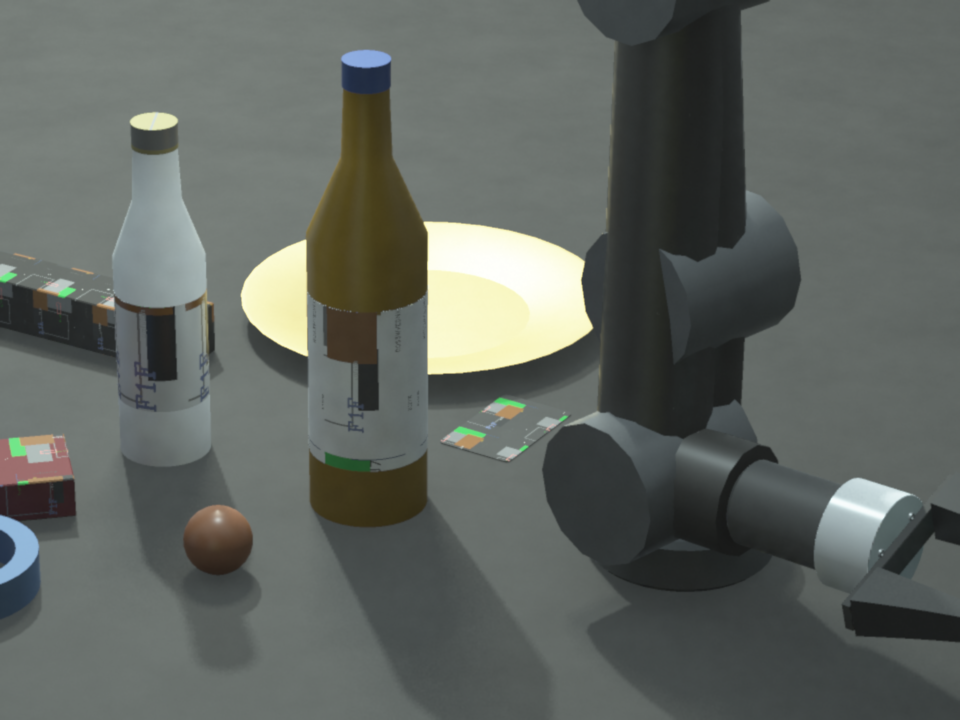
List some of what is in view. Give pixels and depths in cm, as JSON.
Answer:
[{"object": "ball", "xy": [218, 540], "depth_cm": 189.7}, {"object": "card", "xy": [505, 428], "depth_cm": 210.5}]

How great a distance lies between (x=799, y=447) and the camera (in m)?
2.09

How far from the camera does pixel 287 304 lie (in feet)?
7.41

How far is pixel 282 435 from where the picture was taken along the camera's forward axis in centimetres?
209.4

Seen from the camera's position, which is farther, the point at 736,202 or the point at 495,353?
the point at 495,353

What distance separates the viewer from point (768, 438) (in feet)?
6.88

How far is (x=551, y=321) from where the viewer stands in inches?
88.14

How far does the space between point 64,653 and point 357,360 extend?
25.8cm

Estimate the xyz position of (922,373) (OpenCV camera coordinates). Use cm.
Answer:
(31.0, 0.9, 219.0)

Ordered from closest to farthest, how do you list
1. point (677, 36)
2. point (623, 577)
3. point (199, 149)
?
1. point (677, 36)
2. point (623, 577)
3. point (199, 149)

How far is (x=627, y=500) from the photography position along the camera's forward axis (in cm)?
184.3

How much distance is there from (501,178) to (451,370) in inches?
15.51

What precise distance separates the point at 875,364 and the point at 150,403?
0.52 metres

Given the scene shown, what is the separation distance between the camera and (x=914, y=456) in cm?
207.6

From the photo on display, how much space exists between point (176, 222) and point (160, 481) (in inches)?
6.77

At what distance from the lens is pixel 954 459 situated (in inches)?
81.60

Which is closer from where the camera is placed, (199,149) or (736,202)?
(736,202)

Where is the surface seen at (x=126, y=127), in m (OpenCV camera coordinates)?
(-0.294, -0.193, 2.598)
